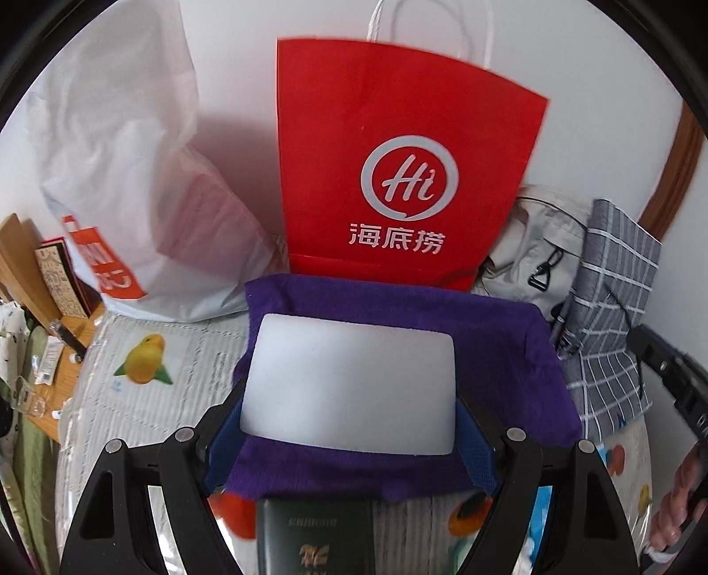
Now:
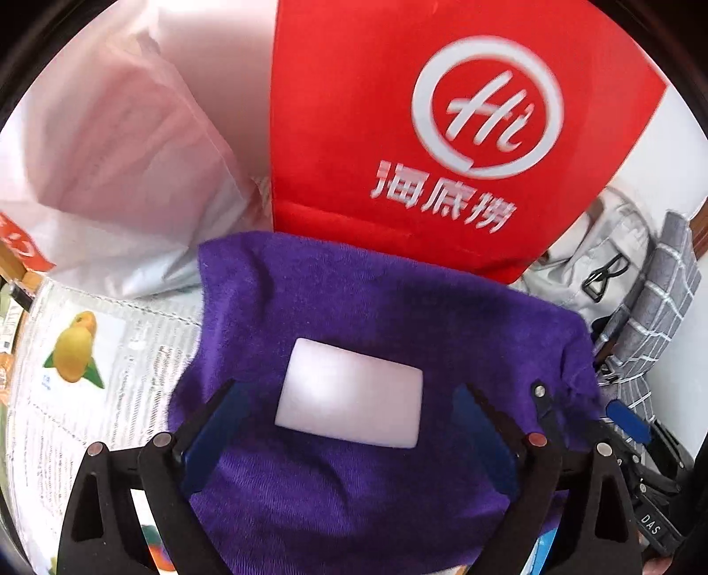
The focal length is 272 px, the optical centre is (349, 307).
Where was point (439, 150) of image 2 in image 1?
[383, 209]
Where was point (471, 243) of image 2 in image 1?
[422, 264]
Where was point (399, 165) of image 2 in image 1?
[362, 223]
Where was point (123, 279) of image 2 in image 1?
[193, 307]
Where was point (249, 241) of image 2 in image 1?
[277, 280]
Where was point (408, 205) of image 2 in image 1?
[373, 245]
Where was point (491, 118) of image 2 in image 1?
[409, 183]
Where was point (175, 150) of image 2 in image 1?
[228, 224]
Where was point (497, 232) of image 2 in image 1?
[438, 253]
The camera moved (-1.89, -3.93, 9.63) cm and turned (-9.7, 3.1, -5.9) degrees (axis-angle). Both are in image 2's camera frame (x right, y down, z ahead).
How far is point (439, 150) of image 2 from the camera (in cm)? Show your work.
Same point in image 1: (383, 209)
Lens distortion: too large to triangulate
Depth by eye: about 12.3 cm
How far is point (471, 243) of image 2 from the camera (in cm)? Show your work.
Same point in image 1: (422, 264)
Lens distortion: too large to triangulate
Depth by eye: about 18.2 cm
